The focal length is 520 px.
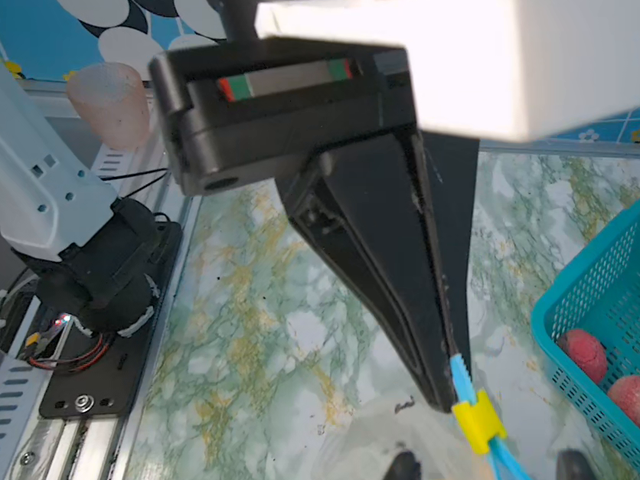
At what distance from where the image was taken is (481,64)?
0.214ft

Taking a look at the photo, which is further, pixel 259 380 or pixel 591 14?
pixel 259 380

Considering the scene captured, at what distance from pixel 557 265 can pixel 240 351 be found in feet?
1.272

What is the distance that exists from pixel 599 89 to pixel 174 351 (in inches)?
22.19

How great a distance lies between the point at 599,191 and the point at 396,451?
0.456 meters

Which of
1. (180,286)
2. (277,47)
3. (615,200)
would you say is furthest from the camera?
(615,200)

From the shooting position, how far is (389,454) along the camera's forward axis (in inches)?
20.41

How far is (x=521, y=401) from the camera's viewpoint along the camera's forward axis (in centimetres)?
53.4

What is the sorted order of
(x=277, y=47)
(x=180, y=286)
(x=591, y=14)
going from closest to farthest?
1. (x=591, y=14)
2. (x=277, y=47)
3. (x=180, y=286)

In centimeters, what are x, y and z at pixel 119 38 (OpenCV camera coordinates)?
(-23.7, -24.0, 72.6)

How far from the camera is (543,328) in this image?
474 mm

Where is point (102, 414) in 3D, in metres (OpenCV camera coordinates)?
(-0.179, 0.141, 0.553)

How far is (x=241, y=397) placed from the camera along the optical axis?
0.559 meters

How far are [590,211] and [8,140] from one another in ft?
2.094

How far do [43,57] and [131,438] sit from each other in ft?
1.568

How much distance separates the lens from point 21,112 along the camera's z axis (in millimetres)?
432

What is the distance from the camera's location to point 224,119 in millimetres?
127

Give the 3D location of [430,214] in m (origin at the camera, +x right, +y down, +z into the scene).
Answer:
(0.032, -0.007, 0.143)

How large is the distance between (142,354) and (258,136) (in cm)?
48.6

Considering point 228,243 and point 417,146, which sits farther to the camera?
point 228,243

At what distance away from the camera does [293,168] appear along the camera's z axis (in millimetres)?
140

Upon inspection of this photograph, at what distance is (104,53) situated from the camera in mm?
747

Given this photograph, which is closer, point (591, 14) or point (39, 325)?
point (591, 14)
